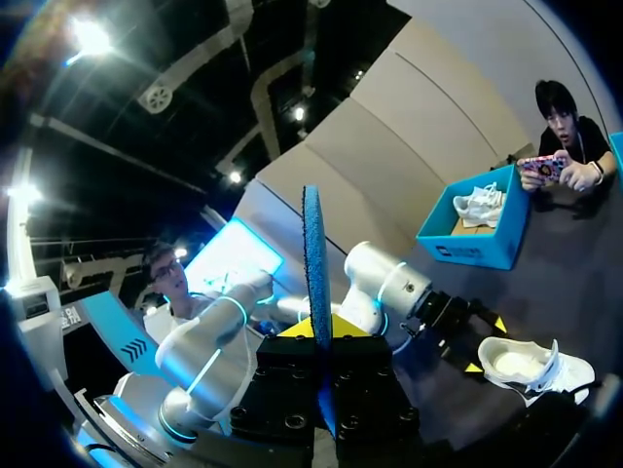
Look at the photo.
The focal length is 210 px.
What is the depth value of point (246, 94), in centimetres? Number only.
348
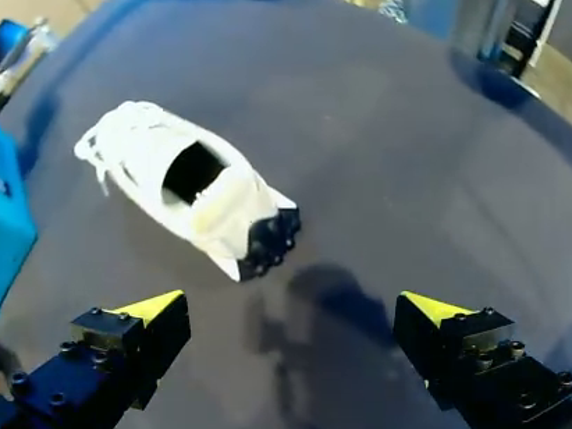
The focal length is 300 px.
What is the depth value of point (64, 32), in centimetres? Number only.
139
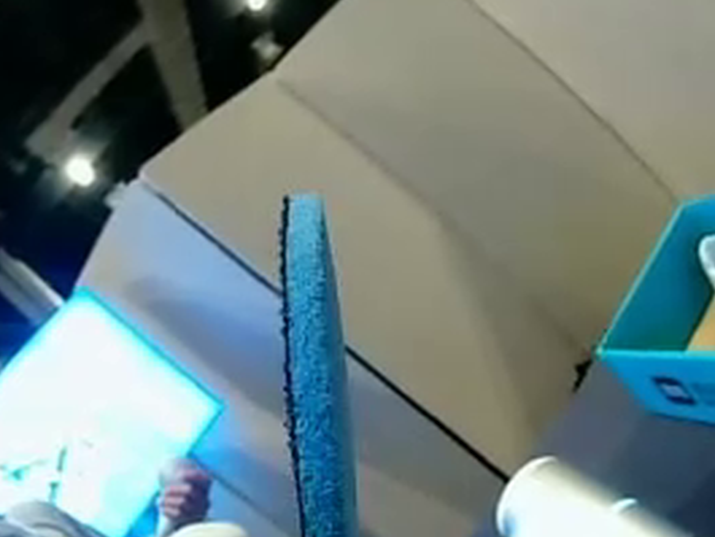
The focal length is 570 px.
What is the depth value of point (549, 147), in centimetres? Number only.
222
